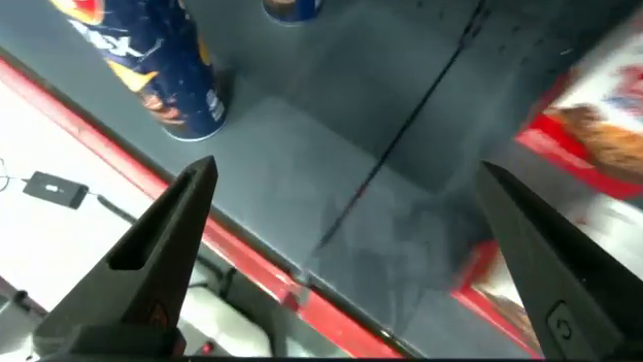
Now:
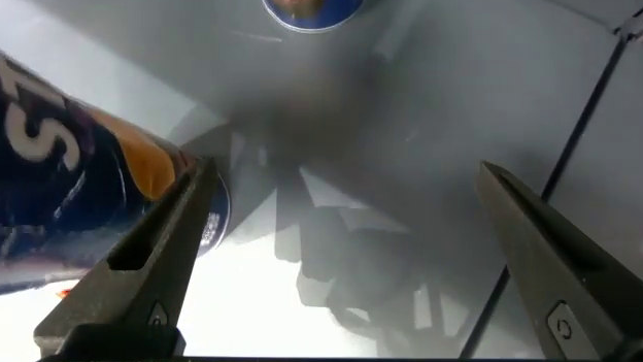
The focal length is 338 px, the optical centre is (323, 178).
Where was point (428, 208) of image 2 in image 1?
[348, 129]
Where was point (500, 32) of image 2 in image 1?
[401, 37]
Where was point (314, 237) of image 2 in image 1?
[277, 140]
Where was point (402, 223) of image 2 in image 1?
[331, 136]
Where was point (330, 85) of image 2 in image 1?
[296, 57]
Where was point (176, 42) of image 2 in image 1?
[203, 27]
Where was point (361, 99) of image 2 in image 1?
[314, 67]
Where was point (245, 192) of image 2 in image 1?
[237, 112]
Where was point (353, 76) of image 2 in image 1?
[311, 54]
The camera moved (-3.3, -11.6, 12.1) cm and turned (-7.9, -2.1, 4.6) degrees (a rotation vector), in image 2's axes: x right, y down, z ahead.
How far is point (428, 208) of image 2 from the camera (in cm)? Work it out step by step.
In image 1: (348, 129)
Lens distortion: small
Without the rotation = (348, 129) rotated by (7.9, 2.1, -4.6) degrees = (355, 77)
Parallax in y = 77 − 208 = -131 px
Pixels from centre = 77 − 178 = -101 px
Depth = (focal length × move down − pixels from centre × move ahead) ÷ parallax = (338 × (-11.6) − (-101) × 12.1) ÷ (-131) = (-3920.8 − (-1222.1)) ÷ (-131) = -2698.7 ÷ (-131) = 20.6 cm
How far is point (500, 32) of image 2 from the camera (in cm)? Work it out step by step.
In image 1: (401, 37)
Lens distortion: small
Without the rotation = (401, 37) rotated by (7.9, 2.1, -4.6) degrees = (406, -30)
Parallax in x = 406 − 500 = -94 px
Pixels from centre = 406 − 323 = 83 px
Depth = (focal length × move right − pixels from centre × move ahead) ÷ parallax = (338 × (-3.3) − 83 × 12.1) ÷ (-94) = (-1115.4 − 1004.3) ÷ (-94) = -2119.7 ÷ (-94) = 22.5 cm
